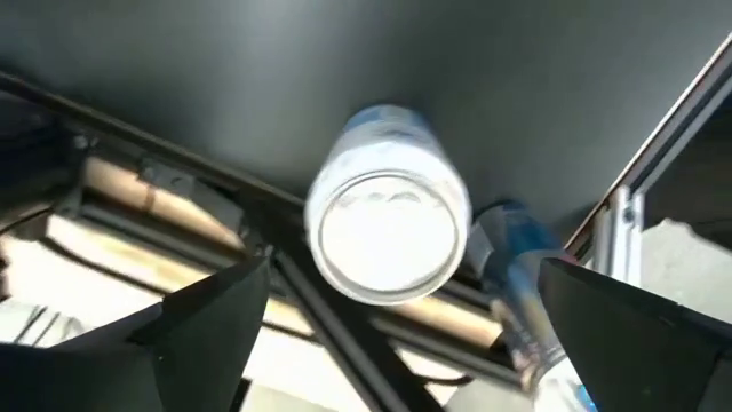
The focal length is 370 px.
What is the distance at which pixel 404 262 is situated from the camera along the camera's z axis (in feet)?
0.52

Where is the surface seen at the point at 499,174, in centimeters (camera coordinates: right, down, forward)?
(8.3, -2.3, 23.8)

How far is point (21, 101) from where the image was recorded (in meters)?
0.22

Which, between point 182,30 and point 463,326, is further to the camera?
point 463,326

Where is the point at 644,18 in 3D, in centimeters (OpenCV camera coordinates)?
(15.0, -10.4, 19.9)

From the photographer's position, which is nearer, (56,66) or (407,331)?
(56,66)

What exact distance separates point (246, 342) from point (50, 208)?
0.755 feet

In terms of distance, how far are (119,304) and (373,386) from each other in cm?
22.0

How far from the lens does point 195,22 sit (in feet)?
0.68

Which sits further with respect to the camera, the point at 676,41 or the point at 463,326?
the point at 463,326

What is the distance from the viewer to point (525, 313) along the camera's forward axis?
18.1 centimetres

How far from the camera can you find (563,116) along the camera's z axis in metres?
0.22

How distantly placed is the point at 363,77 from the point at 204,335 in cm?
17.9

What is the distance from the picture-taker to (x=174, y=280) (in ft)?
0.85

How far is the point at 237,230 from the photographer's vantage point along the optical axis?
219 millimetres

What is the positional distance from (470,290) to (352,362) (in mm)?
133

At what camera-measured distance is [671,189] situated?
244 millimetres
